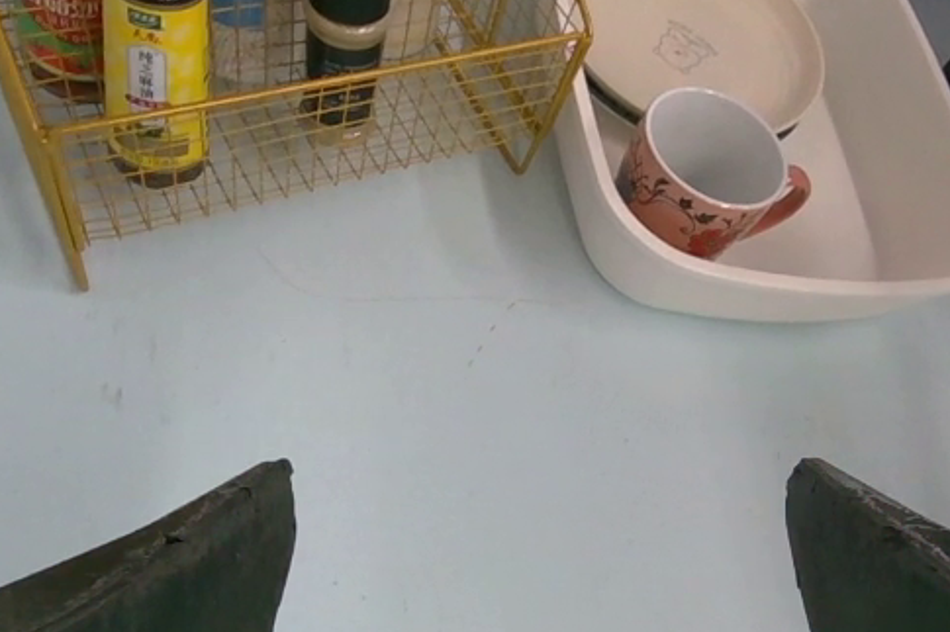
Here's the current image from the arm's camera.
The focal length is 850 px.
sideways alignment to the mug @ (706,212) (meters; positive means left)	-0.080
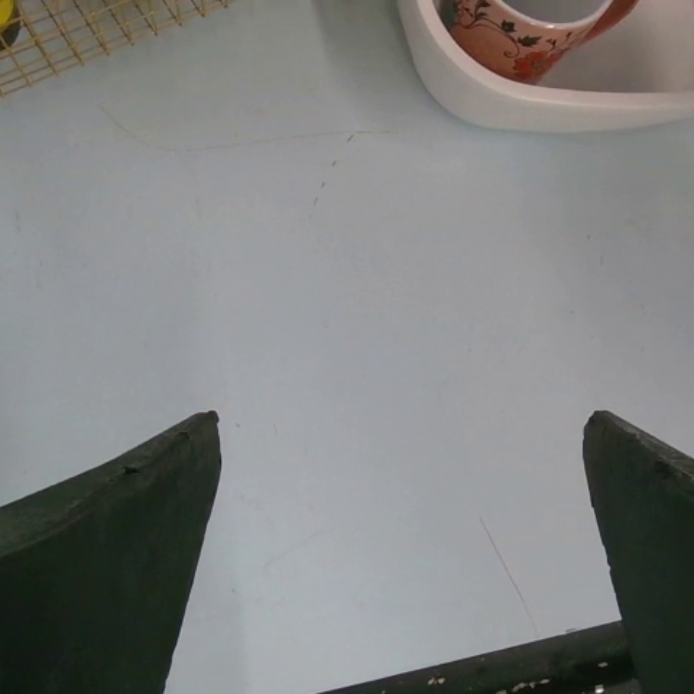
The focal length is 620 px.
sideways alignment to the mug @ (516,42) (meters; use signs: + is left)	-0.056
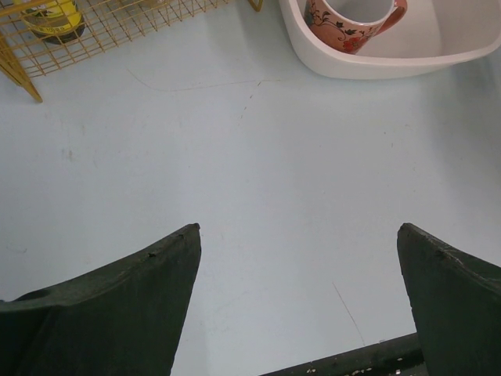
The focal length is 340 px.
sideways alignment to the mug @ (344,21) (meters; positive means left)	-0.041
